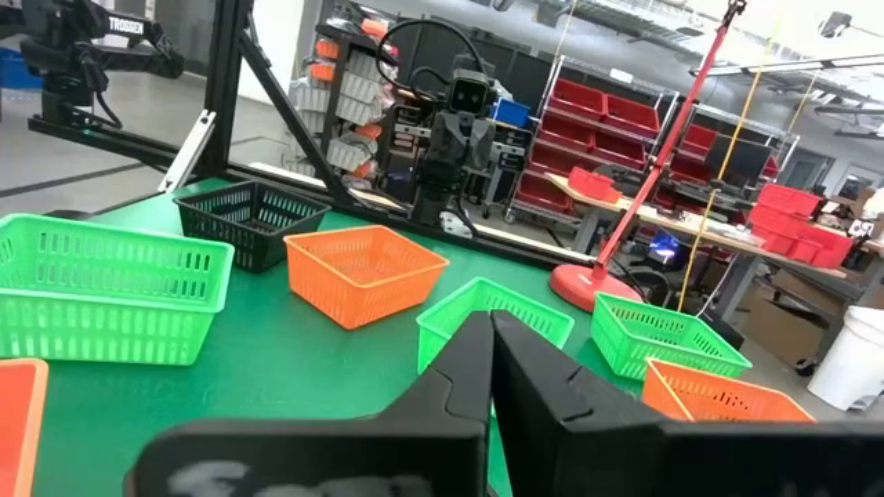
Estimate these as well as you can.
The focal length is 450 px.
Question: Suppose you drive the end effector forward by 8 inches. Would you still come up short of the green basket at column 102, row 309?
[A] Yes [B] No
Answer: [B]

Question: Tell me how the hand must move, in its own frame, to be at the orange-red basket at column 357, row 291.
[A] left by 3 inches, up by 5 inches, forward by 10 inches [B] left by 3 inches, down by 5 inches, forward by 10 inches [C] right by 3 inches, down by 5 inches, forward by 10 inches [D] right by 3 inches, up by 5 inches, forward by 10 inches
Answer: [B]

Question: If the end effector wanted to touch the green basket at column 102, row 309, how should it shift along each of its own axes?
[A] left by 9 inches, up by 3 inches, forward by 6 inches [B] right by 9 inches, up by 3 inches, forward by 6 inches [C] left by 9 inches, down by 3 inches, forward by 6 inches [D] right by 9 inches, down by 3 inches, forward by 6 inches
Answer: [C]

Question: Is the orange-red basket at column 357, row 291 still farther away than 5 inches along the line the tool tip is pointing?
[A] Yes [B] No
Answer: [A]

